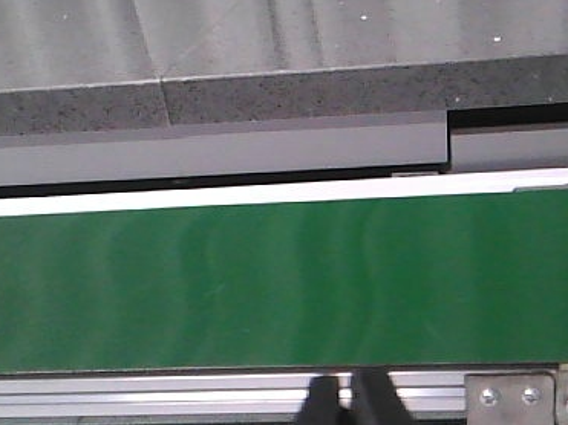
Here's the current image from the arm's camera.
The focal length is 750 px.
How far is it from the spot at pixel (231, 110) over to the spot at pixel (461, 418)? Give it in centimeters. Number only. 37.1
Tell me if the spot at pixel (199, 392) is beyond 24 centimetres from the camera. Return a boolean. True
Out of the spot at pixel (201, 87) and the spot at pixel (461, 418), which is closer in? spot at pixel (461, 418)
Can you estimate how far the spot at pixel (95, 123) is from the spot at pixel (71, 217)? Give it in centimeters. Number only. 19.5
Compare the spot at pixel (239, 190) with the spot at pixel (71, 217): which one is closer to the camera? spot at pixel (71, 217)
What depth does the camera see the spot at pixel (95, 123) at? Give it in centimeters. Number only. 63.9
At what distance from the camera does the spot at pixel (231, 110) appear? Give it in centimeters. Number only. 61.0
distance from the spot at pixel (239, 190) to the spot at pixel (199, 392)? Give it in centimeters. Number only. 33.7
